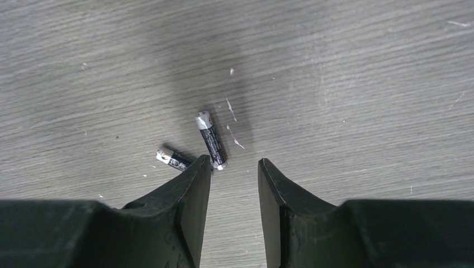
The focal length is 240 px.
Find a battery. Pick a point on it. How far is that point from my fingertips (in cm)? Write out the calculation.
Where the fingertips would meet: at (233, 162), depth ≈ 14.9 cm
Battery: at (206, 127), depth ≈ 15.8 cm
Ahead = object depth - fingertip depth = 15.8 - 14.9 = 0.9 cm
Right of the fingertips ≈ -1.8 cm
Down from the fingertips ≈ -2.2 cm
Total distance = √(ahead² + right² + down²) = √(0.9² + (-1.8)² + (-2.2)²) = 3.0 cm
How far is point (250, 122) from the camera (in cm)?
16.5
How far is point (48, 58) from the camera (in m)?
0.151
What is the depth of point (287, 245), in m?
0.065
